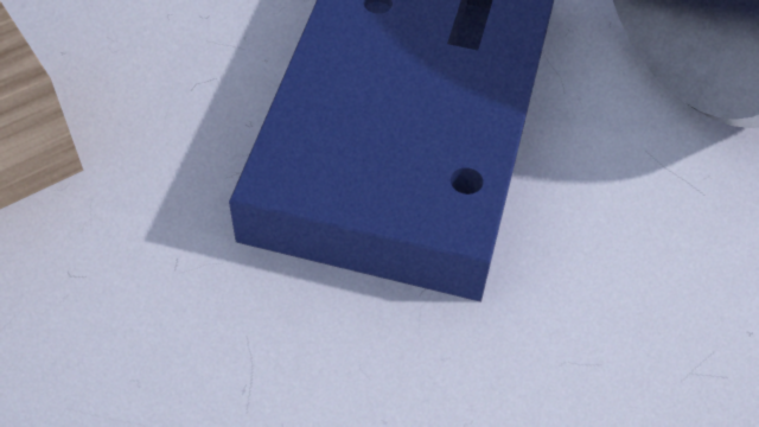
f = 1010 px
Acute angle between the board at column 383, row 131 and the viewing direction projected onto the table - 13 deg
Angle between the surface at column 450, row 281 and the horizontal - 90 deg
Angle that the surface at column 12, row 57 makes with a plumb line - 90 deg
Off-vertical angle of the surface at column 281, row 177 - 90 deg
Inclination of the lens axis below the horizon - 55 deg
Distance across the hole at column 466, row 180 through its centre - 0.3 inches
